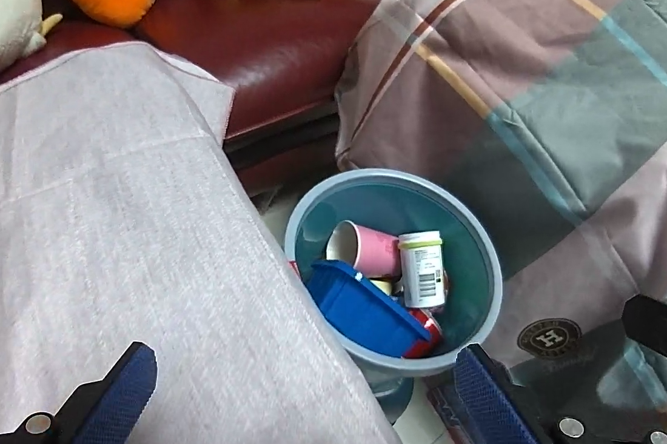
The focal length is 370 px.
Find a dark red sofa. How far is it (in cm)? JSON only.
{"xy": [265, 28], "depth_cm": 61.9}
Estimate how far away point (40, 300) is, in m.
0.219
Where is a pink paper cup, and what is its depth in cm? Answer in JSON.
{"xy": [368, 249], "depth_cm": 43.1}
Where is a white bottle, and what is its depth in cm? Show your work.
Position in the image: (423, 271)
Endpoints: (419, 232), (424, 309)
Size in pixels = sqrt((424 - 419)^2 + (309 - 232)^2) = 77 px
True size: about 9.1 cm
Distance from the camera = focal length * true size / size in pixels = 370 * 9.1 / 77 = 43.7 cm
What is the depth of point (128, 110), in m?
0.340
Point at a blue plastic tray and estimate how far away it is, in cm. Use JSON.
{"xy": [356, 307], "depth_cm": 32.7}
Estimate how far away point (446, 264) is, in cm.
44.7
